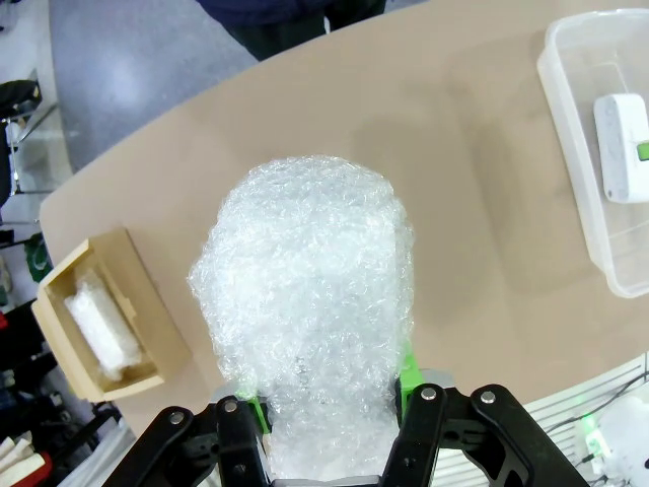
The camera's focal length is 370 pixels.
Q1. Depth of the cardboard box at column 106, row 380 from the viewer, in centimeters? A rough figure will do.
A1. Roughly 55 centimeters from the viewpoint.

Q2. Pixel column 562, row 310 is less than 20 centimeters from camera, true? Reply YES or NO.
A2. NO

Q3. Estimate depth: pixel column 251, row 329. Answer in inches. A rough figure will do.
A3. Looks like 4 inches.

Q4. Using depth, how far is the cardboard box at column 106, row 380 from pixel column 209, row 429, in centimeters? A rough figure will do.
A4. I'd say 61 centimeters.

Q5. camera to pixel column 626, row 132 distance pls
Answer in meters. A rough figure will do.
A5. About 0.31 meters.

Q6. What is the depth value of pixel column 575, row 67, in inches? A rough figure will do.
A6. Close to 14 inches.

